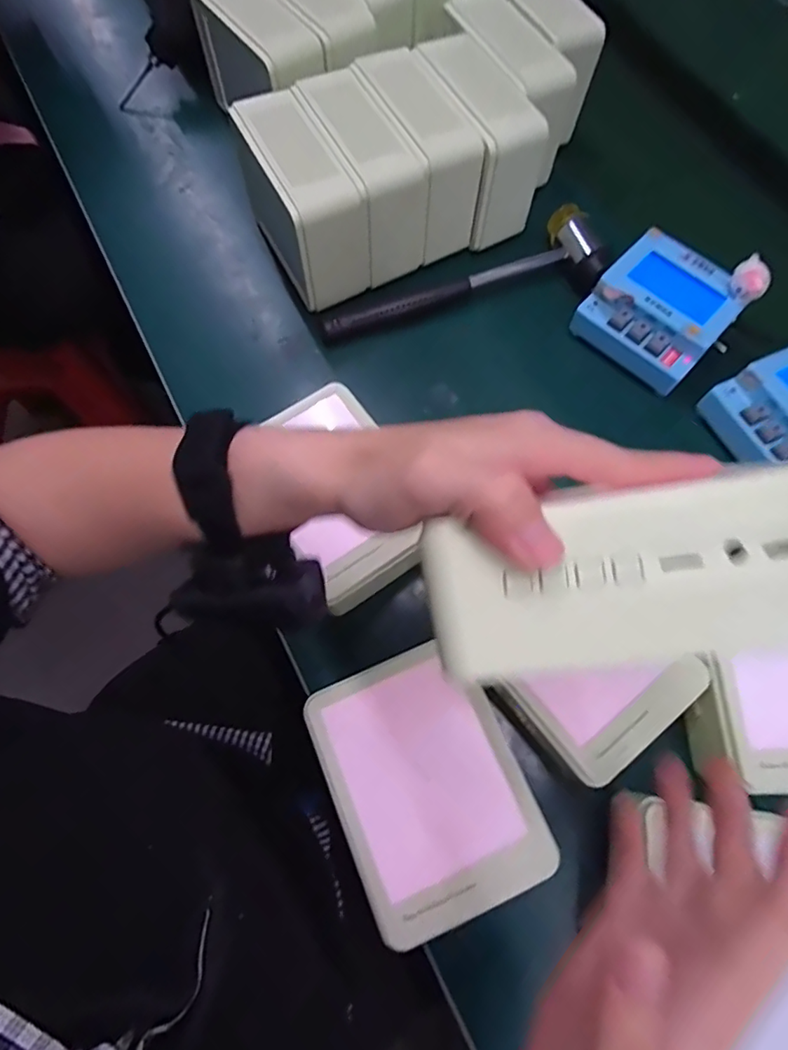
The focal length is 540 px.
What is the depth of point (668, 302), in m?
0.428
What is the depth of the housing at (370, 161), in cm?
46.4
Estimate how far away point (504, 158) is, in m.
0.450
